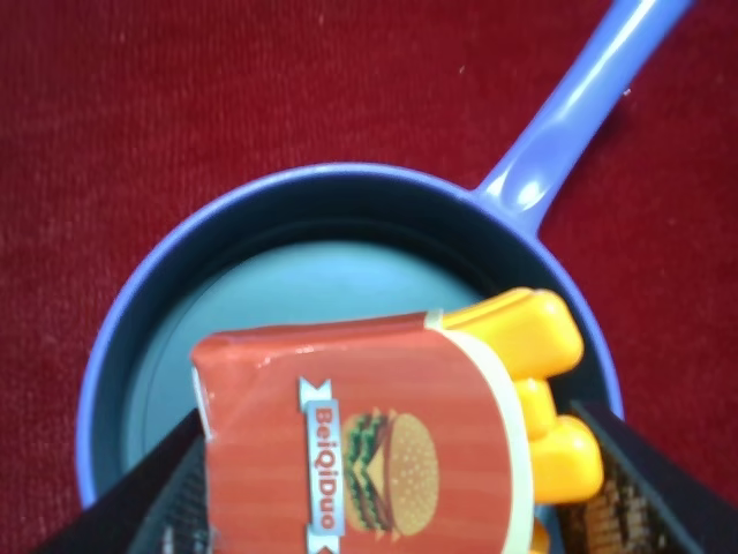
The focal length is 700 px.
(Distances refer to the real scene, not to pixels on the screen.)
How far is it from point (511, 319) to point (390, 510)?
0.101ft

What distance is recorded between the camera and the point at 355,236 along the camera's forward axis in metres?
0.24

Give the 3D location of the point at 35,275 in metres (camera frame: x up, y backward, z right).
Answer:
(0.001, -0.217, -0.103)

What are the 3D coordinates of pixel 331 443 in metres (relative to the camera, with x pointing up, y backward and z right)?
(-0.022, -0.092, -0.005)

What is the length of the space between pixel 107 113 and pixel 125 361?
0.283 ft

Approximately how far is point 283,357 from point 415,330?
0.02 meters

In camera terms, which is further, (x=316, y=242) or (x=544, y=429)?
(x=316, y=242)

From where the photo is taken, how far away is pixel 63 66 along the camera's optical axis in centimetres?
23.3

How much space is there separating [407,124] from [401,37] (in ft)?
0.11

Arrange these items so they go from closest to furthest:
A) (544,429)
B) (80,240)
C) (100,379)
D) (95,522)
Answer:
1. (95,522)
2. (544,429)
3. (100,379)
4. (80,240)

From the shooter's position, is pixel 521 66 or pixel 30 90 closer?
pixel 30 90

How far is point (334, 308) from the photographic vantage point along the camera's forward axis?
0.23 metres

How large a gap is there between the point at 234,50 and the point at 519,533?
0.20m

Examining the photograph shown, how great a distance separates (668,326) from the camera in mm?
249

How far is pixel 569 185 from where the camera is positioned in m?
0.26

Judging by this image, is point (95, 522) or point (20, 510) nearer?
point (95, 522)

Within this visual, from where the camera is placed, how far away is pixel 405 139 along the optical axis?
247 millimetres

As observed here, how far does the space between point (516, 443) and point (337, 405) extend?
0.077 ft

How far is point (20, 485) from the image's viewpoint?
201 mm

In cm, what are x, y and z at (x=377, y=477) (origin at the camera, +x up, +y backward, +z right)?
(-2.6, -9.1, 0.1)

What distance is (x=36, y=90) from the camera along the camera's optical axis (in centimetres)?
23.0

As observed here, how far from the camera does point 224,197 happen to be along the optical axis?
193 mm

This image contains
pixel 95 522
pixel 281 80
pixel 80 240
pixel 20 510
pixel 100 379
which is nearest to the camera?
pixel 95 522
